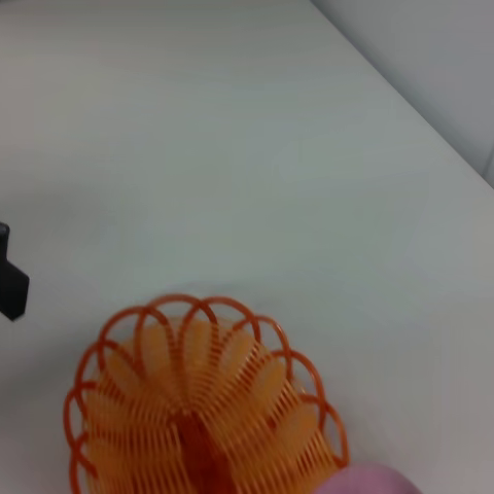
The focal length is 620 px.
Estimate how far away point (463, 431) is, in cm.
33.9
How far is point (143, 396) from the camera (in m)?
0.330
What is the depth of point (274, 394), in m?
0.323
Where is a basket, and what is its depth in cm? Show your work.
Position in the image: (188, 407)
Edge pixels: (68, 394), (323, 394)
Apparent size = 323 - 68 = 255 px
True size ~ 13.6 cm
Distance = focal length * true size / apparent size = 620 * 13.6 / 255 = 33.1 cm
